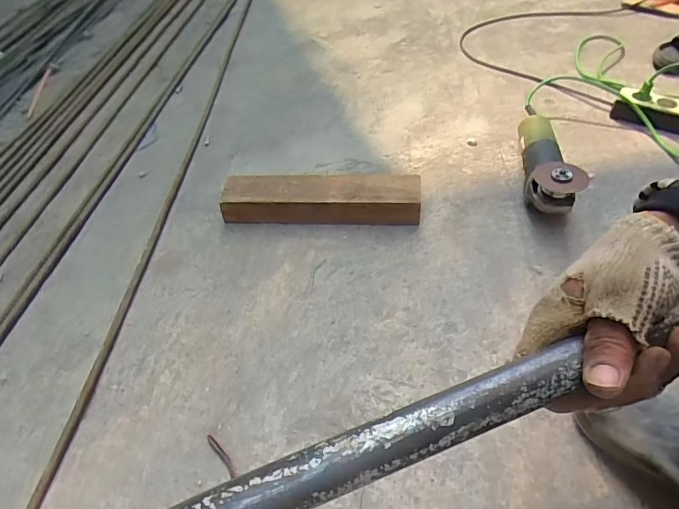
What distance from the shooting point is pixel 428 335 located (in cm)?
62.8

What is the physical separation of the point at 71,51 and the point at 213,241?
107.2 centimetres

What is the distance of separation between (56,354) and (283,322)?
0.333 m

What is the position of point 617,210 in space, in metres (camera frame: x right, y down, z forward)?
(0.477, -0.076, 0.762)

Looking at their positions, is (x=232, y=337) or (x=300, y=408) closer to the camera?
(x=300, y=408)

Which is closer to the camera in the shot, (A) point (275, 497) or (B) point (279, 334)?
(A) point (275, 497)

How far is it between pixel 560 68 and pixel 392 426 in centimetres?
113.5

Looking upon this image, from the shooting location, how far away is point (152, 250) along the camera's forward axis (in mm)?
762

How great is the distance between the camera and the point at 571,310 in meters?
0.281

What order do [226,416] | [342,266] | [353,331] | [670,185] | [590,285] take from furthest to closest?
1. [342,266]
2. [353,331]
3. [226,416]
4. [670,185]
5. [590,285]

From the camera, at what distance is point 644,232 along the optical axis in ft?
0.969

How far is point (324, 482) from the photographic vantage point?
0.235m

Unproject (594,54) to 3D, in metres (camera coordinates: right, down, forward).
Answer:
(0.624, -0.490, 1.089)

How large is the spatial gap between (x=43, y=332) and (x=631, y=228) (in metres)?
0.761

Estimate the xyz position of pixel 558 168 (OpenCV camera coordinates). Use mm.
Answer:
(338, -134, 688)

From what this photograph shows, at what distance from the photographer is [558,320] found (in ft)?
0.928

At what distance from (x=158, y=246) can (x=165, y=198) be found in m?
0.113

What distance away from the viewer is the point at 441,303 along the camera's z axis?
2.184 ft

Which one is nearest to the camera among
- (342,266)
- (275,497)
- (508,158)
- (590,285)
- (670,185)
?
(275,497)

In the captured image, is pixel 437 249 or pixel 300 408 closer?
pixel 300 408

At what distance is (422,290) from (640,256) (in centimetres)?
41.6

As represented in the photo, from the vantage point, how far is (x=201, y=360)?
0.631 m

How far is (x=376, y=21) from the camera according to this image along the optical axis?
3.958 ft
